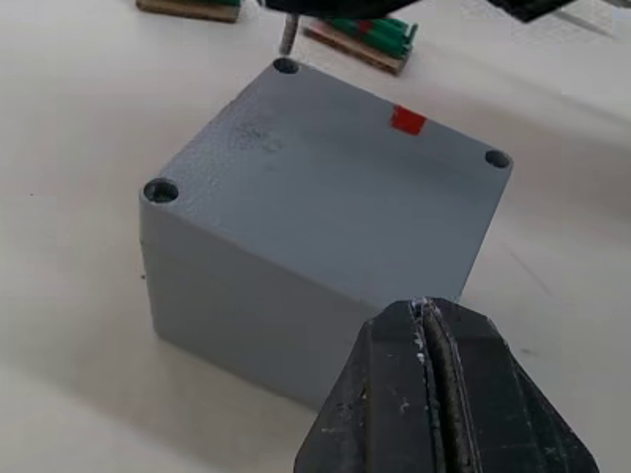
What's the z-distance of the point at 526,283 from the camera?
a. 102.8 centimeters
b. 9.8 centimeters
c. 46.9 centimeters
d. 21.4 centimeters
d. 21.4 centimeters
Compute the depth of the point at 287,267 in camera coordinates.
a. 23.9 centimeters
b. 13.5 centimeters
b. 13.5 centimeters
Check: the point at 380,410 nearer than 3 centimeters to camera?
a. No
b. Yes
a. No
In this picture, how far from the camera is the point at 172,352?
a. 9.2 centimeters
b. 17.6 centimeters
b. 17.6 centimeters
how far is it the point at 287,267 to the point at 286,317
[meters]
0.016 meters
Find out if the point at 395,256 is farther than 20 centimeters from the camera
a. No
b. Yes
a. No
